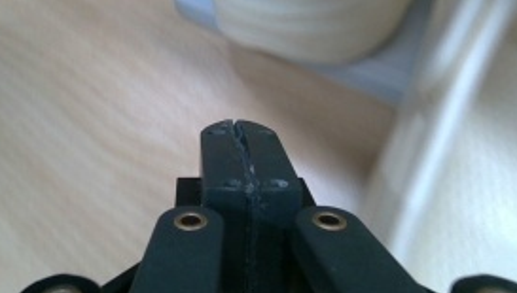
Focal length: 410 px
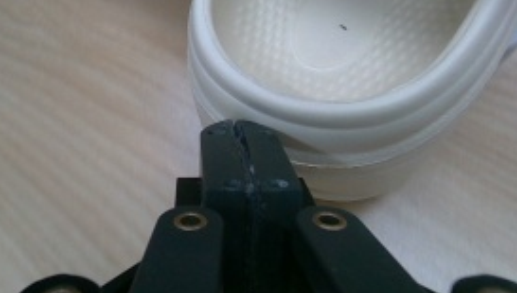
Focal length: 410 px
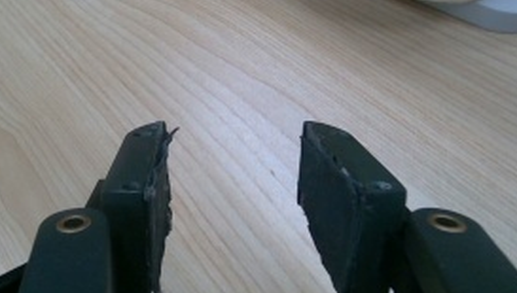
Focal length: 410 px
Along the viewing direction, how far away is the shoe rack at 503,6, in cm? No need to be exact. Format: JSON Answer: {"estimate_cm": 19}
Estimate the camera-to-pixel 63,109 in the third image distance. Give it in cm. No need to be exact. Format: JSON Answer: {"estimate_cm": 22}
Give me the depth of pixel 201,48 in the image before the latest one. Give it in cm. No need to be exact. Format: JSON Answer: {"estimate_cm": 10}
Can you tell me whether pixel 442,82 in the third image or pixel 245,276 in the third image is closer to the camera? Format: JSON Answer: {"estimate": "pixel 245,276 in the third image"}
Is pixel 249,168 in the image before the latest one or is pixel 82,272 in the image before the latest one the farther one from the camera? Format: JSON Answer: {"estimate": "pixel 82,272 in the image before the latest one"}
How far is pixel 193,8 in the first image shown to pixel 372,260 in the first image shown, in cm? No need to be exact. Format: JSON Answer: {"estimate_cm": 18}
